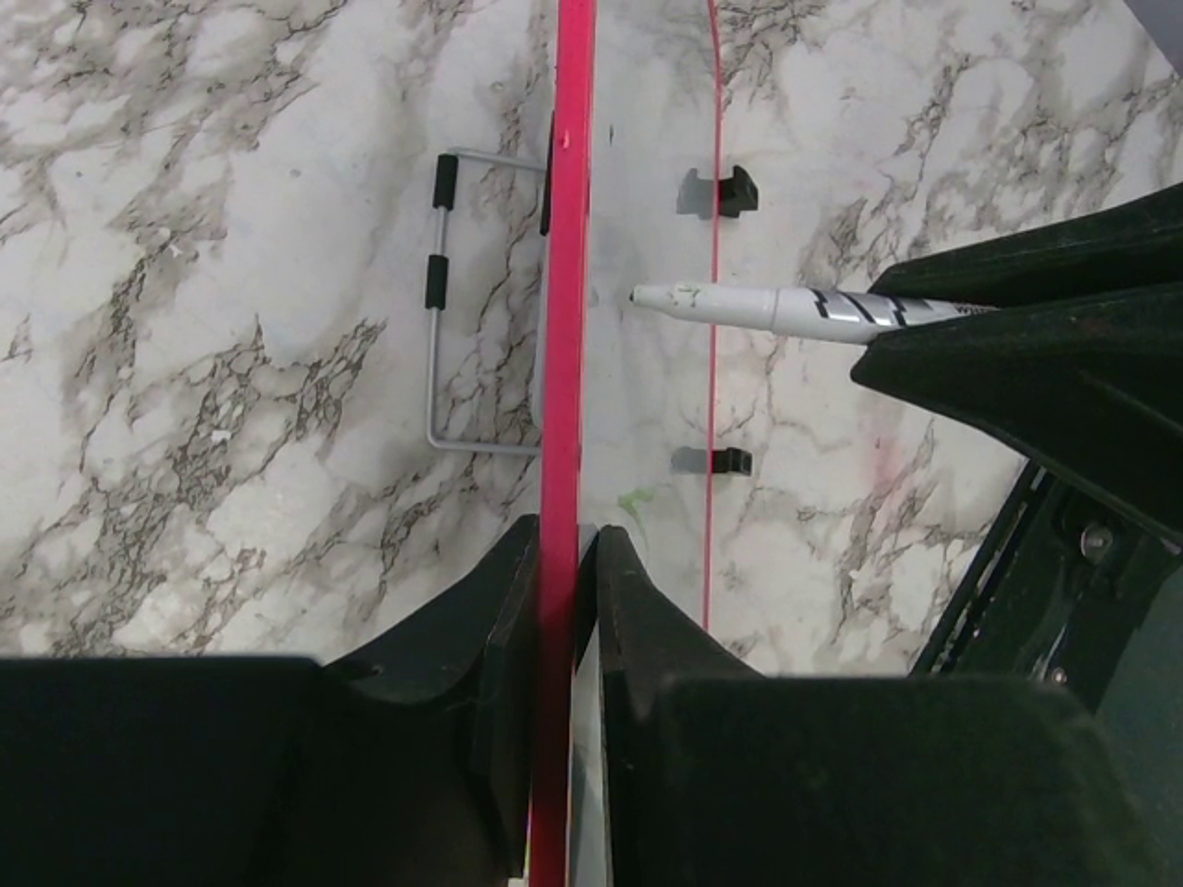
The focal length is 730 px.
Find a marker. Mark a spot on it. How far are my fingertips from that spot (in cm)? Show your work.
Where the fingertips would meet: pixel (565, 543), depth ≈ 14.9 cm
Marker: pixel (827, 315), depth ≈ 14.0 cm
Forward = object depth - fingertip depth = 14.0 - 14.9 = -0.9 cm
Right of the fingertips ≈ 5.1 cm
Down from the fingertips ≈ -4.5 cm
Total distance = √(forward² + right² + down²) = √((-0.9)² + 5.1² + (-4.5)²) = 6.9 cm
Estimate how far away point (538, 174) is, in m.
0.383
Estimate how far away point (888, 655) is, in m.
0.450
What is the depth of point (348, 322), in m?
0.350
